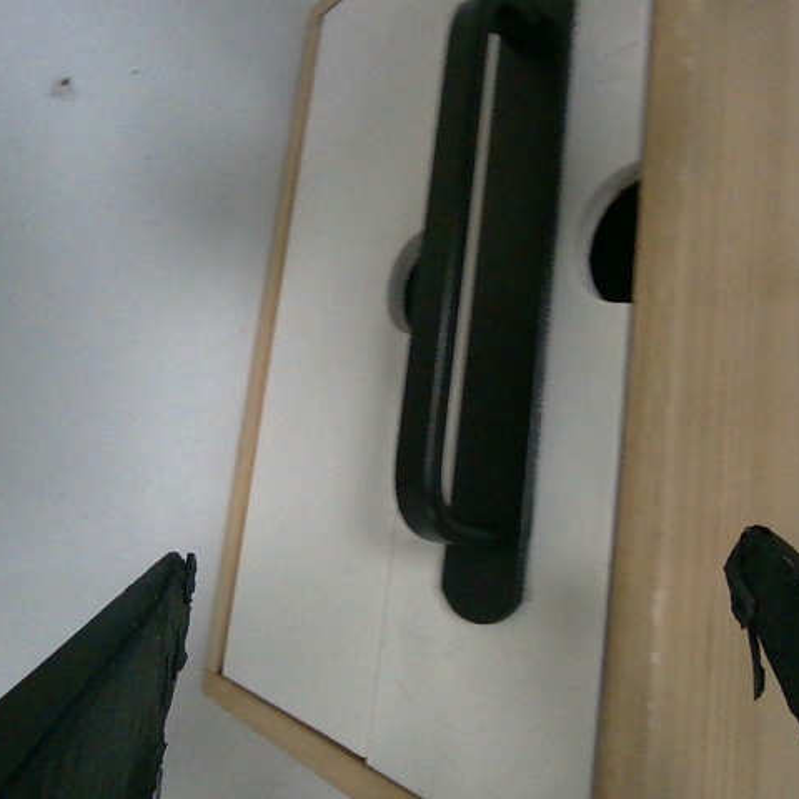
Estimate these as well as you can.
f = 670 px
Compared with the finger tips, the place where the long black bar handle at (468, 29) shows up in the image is higher.
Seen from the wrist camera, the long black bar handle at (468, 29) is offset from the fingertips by 0.7 in right.
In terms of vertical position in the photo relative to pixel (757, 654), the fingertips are further up.
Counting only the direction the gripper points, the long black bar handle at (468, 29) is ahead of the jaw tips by 5.8 in.
